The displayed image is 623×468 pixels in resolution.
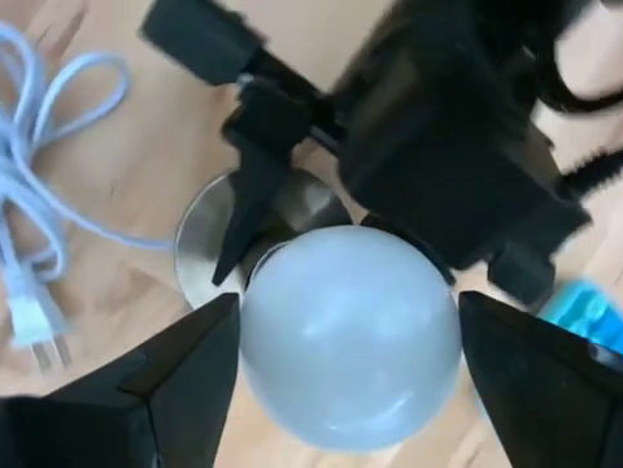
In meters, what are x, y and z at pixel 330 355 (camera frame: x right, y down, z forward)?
(0.004, 0.027, 0.092)

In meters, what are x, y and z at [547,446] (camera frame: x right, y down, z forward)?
(0.040, 0.036, 0.071)

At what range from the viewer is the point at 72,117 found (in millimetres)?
198

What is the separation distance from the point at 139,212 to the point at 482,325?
0.18 meters

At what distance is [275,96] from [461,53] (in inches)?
2.64

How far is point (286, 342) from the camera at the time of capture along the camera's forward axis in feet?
0.31

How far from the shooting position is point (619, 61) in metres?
0.27

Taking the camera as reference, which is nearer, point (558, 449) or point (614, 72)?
point (558, 449)

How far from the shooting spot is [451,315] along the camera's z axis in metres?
0.10

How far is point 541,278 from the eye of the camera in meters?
0.15

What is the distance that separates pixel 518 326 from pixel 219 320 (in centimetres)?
6.0

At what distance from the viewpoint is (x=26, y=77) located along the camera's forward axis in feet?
0.61

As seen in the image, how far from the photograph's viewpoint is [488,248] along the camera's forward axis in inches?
3.96

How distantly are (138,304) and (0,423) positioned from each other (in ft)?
0.65

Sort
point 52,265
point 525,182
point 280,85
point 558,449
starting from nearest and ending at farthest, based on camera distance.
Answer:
point 558,449 < point 525,182 < point 280,85 < point 52,265

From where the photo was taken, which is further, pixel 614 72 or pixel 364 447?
pixel 614 72

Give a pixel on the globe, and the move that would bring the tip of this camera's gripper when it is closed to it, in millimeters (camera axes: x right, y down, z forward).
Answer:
(347, 330), offset (-3, 2, -17)

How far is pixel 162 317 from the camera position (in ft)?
0.73
